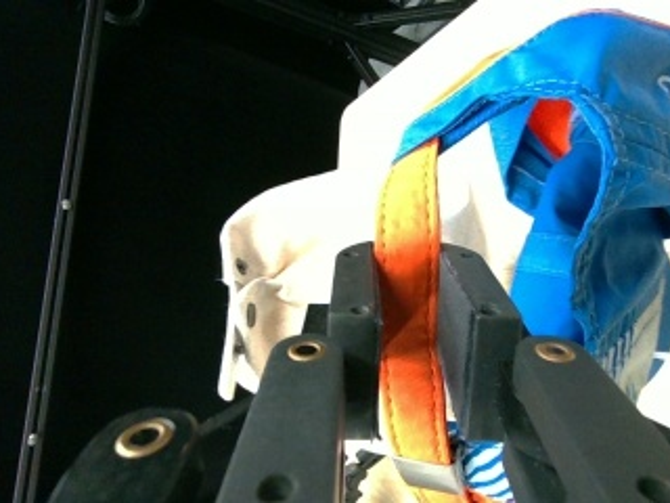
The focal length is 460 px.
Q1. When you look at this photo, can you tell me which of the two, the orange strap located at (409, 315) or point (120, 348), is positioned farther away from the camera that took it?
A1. Point (120, 348).

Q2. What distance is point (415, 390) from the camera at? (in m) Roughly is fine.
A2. Roughly 0.11 m.

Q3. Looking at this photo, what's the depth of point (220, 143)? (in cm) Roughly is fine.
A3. Roughly 144 cm.

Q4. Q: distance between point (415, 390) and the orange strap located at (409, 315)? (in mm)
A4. Roughly 18 mm.

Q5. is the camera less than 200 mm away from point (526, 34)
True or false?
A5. False.

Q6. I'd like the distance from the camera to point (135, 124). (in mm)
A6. Roughly 1322 mm.

